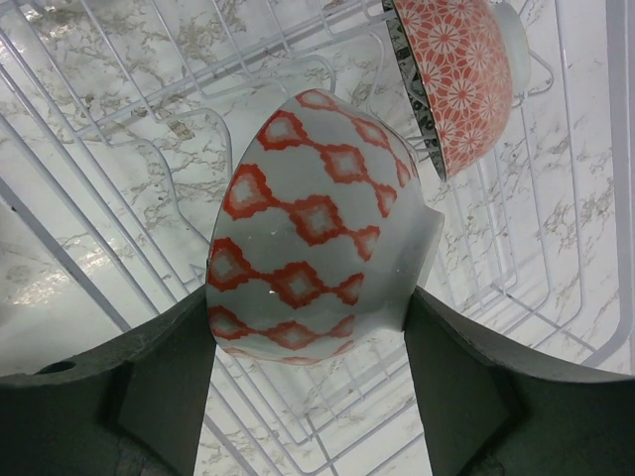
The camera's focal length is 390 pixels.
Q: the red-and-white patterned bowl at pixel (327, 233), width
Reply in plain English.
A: The real-world width of the red-and-white patterned bowl at pixel (327, 233) is close to 7.0 cm.
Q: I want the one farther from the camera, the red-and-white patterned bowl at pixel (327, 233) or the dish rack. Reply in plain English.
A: Seen from the camera, of the red-and-white patterned bowl at pixel (327, 233) and the dish rack the further one is the dish rack.
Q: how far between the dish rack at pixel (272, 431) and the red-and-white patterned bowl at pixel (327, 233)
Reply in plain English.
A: In the real scene, the dish rack at pixel (272, 431) and the red-and-white patterned bowl at pixel (327, 233) are separated by 30.3 cm, point to point.
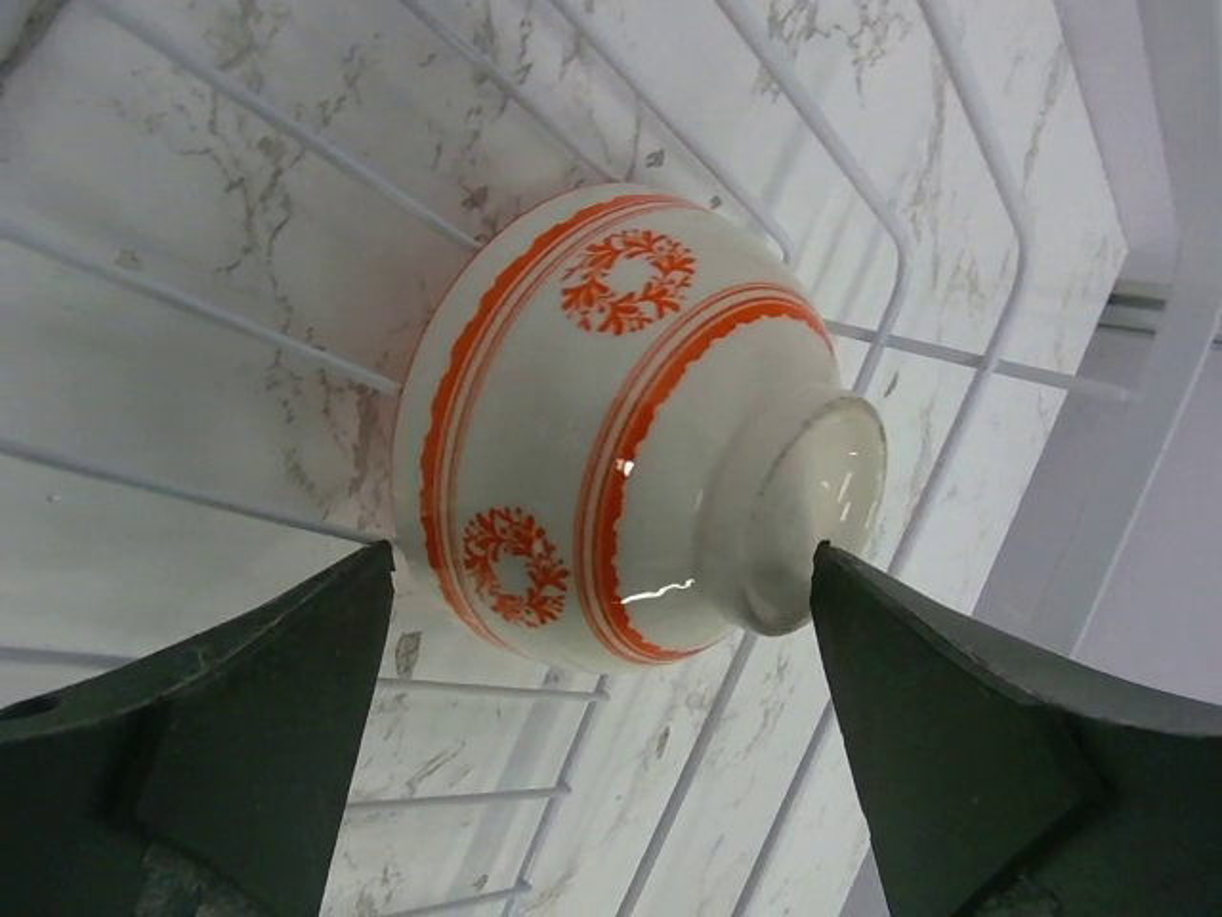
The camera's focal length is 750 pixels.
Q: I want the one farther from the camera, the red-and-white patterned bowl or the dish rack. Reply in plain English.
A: Seen from the camera, of the red-and-white patterned bowl and the dish rack the further one is the dish rack.
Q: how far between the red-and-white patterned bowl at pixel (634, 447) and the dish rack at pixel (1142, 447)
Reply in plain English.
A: In the real scene, the red-and-white patterned bowl at pixel (634, 447) and the dish rack at pixel (1142, 447) are separated by 11.9 cm, point to point.
